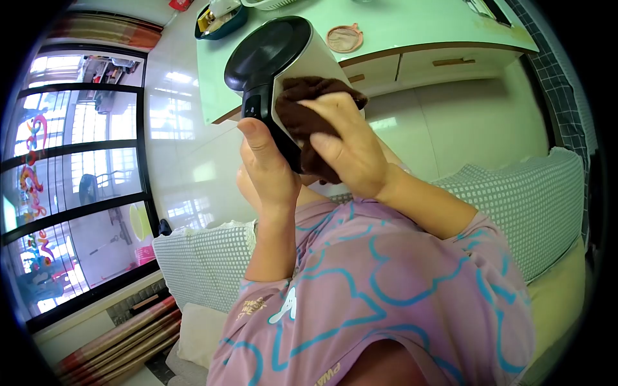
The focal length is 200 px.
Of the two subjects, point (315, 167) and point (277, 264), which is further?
point (277, 264)

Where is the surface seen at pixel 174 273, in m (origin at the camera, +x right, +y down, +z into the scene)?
(-0.707, 0.414, 0.886)

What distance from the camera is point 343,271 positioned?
0.236 m

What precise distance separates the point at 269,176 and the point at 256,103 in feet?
0.248

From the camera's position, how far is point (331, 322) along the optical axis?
0.586 feet

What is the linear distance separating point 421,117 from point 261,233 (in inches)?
33.20

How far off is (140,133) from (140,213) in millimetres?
771

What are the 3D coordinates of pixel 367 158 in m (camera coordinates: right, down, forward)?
(0.066, -0.041, 0.186)

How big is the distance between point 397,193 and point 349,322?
162 mm

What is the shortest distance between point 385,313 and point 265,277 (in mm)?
201

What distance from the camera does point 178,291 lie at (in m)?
0.924

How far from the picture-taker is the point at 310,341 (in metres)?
0.167

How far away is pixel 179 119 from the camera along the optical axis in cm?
352.3

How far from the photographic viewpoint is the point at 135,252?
1608 millimetres

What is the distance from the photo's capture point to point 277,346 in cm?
17.4

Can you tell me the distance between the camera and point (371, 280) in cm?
20.5

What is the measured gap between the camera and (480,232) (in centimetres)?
19.2

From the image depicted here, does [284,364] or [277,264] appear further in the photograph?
[277,264]

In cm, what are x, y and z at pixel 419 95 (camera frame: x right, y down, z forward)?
(53.3, -47.1, 68.0)

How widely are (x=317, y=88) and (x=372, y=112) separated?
714 mm
